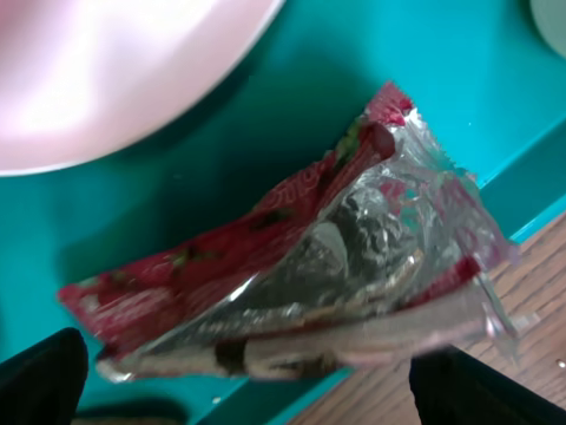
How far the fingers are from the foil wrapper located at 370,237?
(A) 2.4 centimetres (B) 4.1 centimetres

B

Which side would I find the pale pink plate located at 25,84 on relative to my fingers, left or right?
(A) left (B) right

A

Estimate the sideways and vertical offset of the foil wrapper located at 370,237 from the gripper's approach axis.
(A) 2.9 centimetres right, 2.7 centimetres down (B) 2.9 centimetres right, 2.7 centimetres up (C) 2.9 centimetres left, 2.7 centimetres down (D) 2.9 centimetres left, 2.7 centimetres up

B

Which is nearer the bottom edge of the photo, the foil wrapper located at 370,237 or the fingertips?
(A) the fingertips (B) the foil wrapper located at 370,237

A

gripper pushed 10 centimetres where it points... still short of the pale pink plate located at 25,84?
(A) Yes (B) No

B

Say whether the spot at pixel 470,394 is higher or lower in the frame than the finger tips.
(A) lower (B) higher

A

